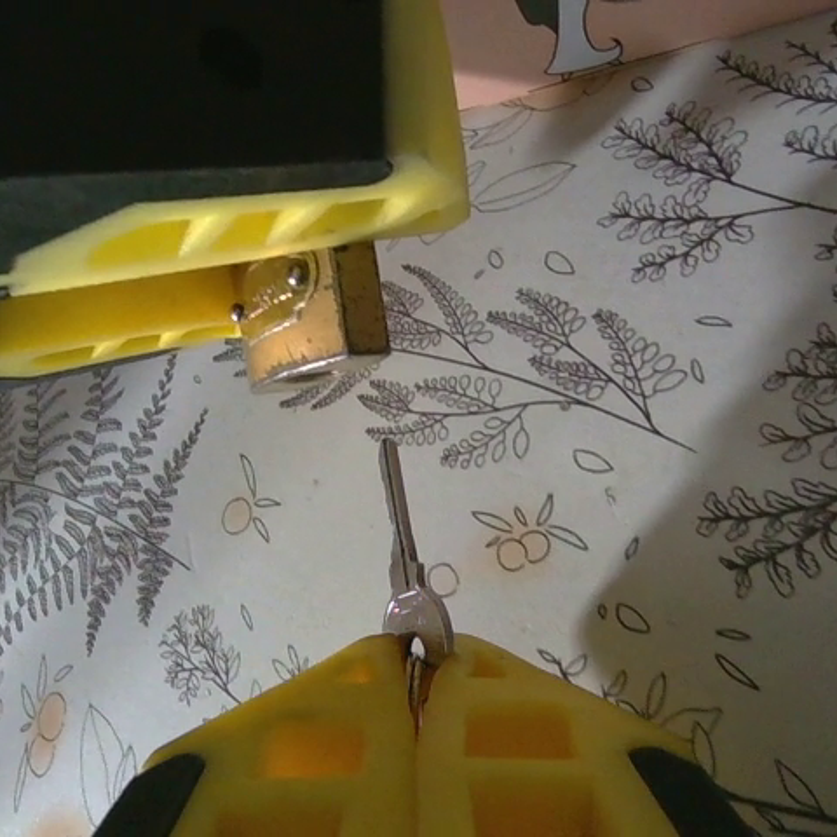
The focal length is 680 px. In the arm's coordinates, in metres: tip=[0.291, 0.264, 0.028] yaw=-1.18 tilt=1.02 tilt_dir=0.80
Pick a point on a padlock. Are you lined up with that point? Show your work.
Padlock: pixel (293, 325)
Spot straight below the gripper: (462, 684)
Error right in the image ≈ -0.001 m
Error up in the image ≈ 0.044 m
Image right, in the arm's axes = (cos(yaw), sin(yaw)) = (cos(-1.18), sin(-1.18)) = (0.381, -0.925)
Image up, in the arm's axes = (-sin(yaw), cos(yaw)) = (0.925, 0.381)
Move = error right × image right + error up × image up = -0.001 × (0.381, -0.925) + 0.044 × (0.925, 0.381) = (0.040, 0.018) m
New position = tip + move = (0.291, 0.264) + (0.040, 0.018) = (0.331, 0.282) m
Distance to move = √(0.040² + 0.018²) = 0.044 m
Lined up (within 0.02 m)? 0.044 ≥ 0.02, so no
